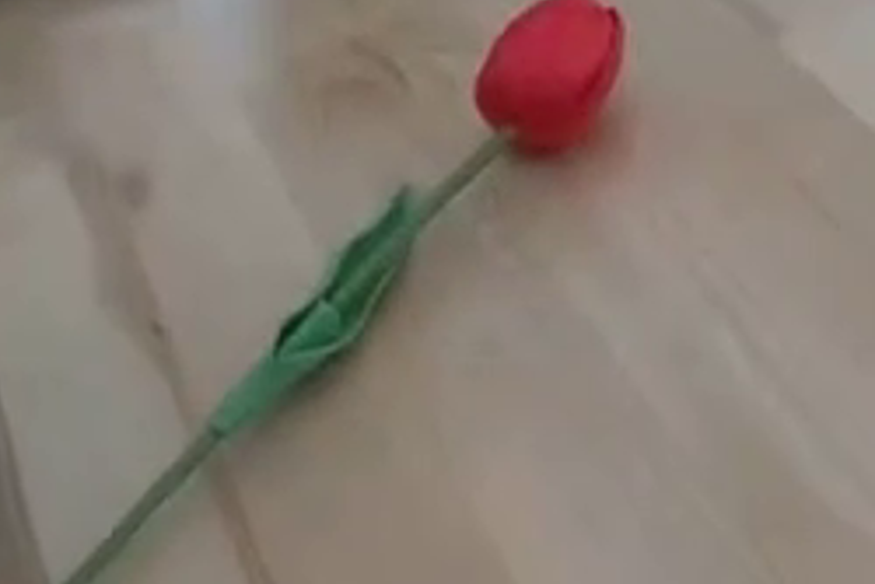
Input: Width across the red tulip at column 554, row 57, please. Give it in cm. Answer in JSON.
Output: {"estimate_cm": 3.3}
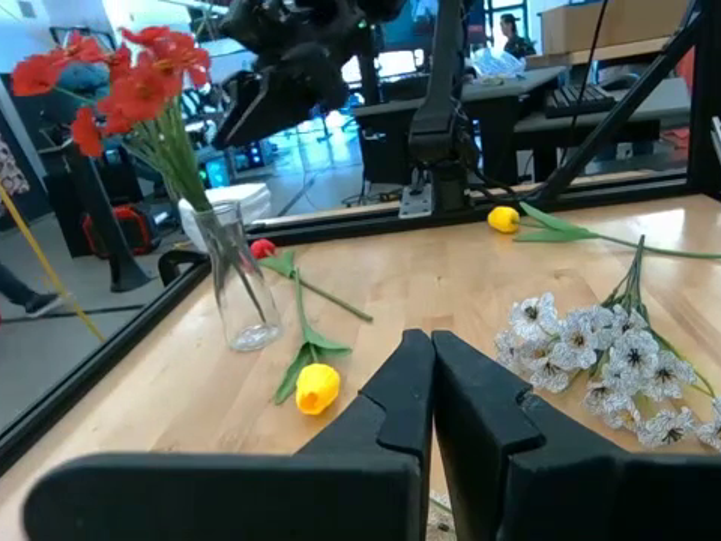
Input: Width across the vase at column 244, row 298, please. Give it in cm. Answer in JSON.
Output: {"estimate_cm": 4.7}
